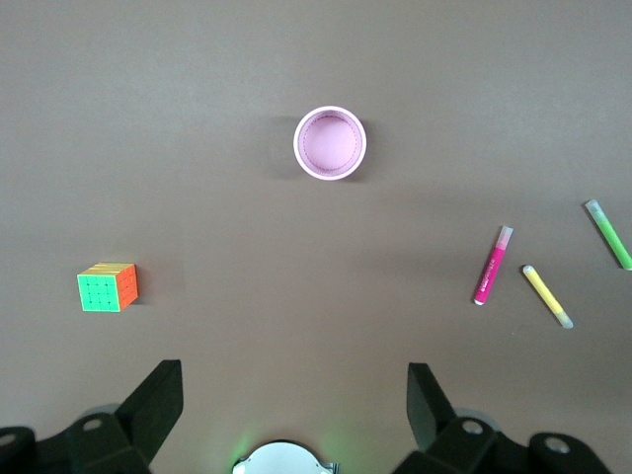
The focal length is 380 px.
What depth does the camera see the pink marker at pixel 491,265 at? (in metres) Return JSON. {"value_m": 0.603}
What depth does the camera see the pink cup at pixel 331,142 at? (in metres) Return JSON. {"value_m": 0.565}
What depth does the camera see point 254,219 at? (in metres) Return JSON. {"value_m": 0.603}
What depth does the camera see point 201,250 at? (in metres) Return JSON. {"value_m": 0.618}
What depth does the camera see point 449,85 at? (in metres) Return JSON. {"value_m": 0.544}
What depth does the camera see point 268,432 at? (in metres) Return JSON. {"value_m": 0.702}
